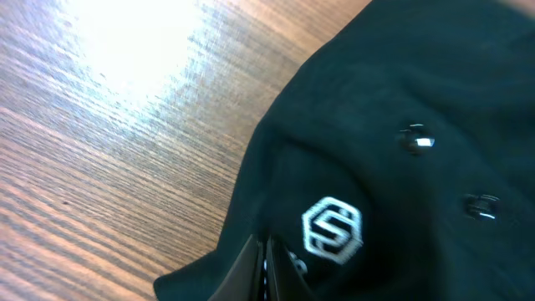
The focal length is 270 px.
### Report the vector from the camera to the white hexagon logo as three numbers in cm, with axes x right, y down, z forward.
(2.9, 3.5, 12.4)

